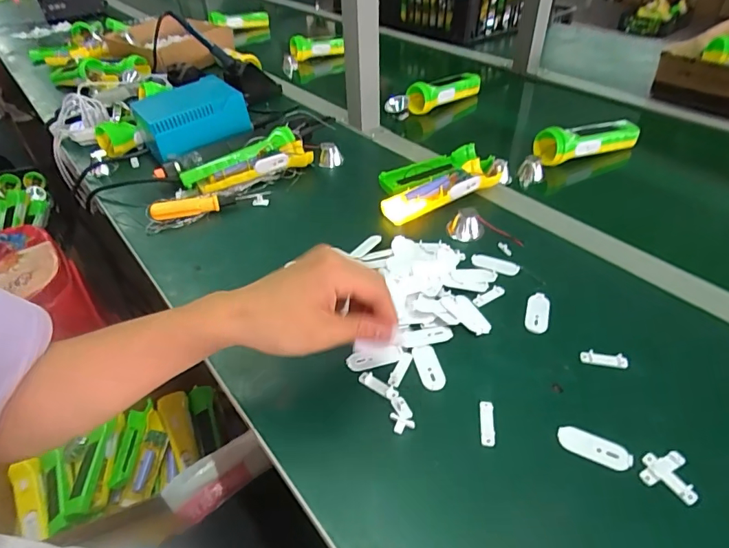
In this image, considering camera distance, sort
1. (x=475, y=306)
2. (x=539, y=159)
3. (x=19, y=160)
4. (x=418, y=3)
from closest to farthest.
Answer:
(x=475, y=306)
(x=539, y=159)
(x=418, y=3)
(x=19, y=160)

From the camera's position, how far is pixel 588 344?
41.4cm

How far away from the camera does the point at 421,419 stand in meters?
0.363

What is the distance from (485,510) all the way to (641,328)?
0.235 meters

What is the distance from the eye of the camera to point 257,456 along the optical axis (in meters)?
0.574

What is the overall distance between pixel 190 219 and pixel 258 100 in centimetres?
40.1

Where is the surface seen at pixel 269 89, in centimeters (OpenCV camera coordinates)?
(-18.1, -35.2, 87.6)

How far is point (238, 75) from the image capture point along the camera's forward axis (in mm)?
864

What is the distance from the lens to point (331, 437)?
0.360 metres

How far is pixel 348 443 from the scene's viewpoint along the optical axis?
1.165 ft

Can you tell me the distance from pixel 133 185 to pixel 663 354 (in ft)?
2.181

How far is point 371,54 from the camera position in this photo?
3.646 feet

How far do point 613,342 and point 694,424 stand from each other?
0.290 feet

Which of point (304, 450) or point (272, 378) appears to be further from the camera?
point (272, 378)

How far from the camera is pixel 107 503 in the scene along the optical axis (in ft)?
2.512

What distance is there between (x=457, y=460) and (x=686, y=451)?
0.166 metres

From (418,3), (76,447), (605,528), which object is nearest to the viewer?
(605,528)

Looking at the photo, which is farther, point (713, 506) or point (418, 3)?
point (418, 3)

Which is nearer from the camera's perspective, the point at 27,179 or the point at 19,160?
the point at 27,179

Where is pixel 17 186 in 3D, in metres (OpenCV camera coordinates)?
(-1.025, -0.257, 1.358)

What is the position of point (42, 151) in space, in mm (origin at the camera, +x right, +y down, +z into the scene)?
(-1581, -604, 2260)

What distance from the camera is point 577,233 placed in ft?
1.832

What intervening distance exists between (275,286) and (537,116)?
0.908 m
